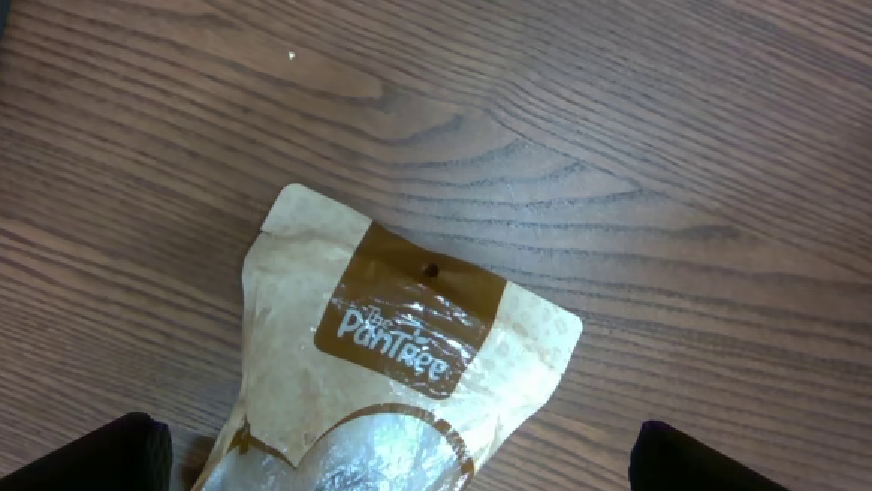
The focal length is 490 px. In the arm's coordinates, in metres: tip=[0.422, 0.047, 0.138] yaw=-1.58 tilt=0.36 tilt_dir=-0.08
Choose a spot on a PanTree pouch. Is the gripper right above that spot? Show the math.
PanTree pouch: pixel (406, 352)
Going straight down, the gripper lands at: (387, 320)
Error right in the image: about 0.008 m
Error up in the image: about -0.015 m
Image right, in the arm's axes = (cos(yaw), sin(yaw)) = (cos(-1.58), sin(-1.58)) = (-0.009, -1.000)
Image up, in the arm's axes = (-sin(yaw), cos(yaw)) = (1.000, -0.009)
Move = error right * image right + error up * image up = 0.008 * (-0.009, -1.000) + (-0.015) * (1.000, -0.009) = (-0.015, -0.008) m
Goal = tip + move = (0.422, 0.047) + (-0.015, -0.008) = (0.407, 0.039) m
Distance to move = sqrt((-0.015)^2 + (-0.008)^2) = 0.017 m
Lined up (within 0.02 m)? 0.017 < 0.02, so yes
